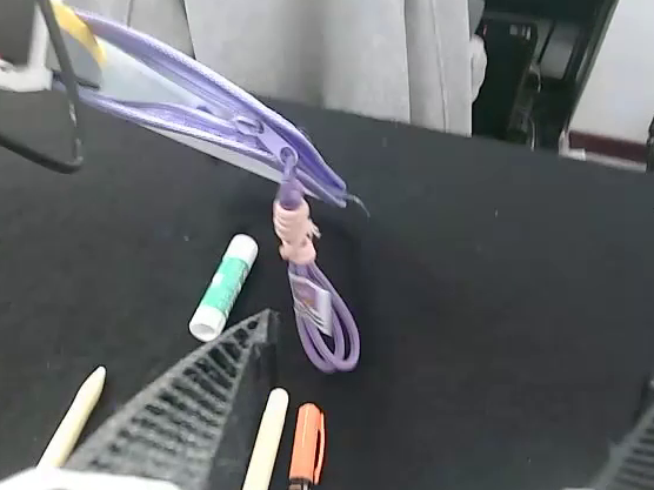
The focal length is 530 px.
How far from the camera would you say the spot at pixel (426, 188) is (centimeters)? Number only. 42.0
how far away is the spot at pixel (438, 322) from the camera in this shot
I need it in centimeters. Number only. 33.4
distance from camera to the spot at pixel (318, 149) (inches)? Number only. 18.1
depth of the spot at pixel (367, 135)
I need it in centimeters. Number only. 47.0
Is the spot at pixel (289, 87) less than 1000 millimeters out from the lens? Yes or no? Yes
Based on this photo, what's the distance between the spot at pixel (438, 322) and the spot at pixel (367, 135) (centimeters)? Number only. 20.1
